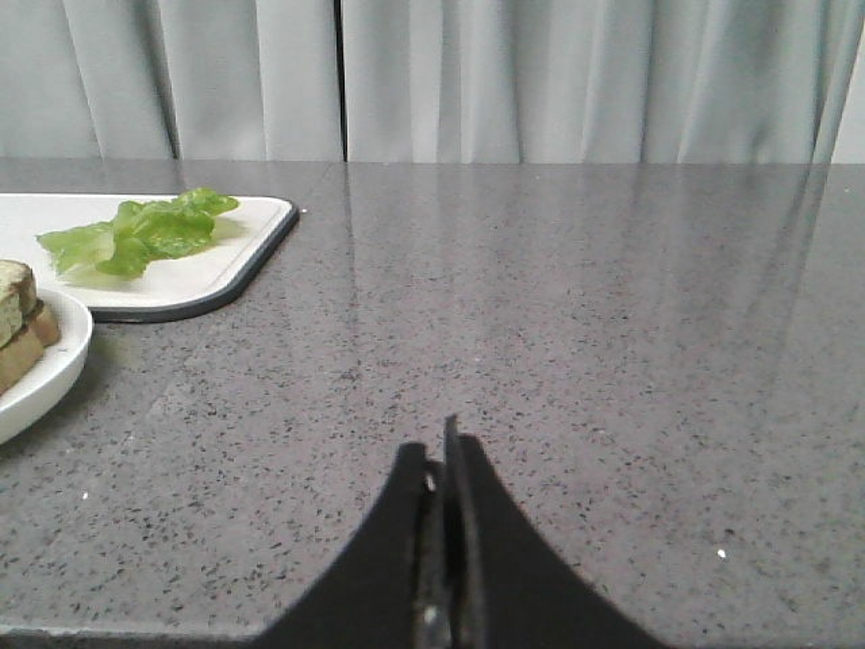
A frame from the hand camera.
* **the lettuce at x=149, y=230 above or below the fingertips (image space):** above
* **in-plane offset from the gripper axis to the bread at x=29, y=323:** 0.200 m to the left, then 0.051 m down
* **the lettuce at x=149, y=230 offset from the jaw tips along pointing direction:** 0.353 m
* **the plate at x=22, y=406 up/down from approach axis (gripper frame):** 0.059 m down
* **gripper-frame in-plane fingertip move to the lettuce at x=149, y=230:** 0.198 m to the left, then 0.041 m down
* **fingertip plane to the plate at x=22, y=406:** 0.137 m
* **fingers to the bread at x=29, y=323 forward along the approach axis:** 0.206 m
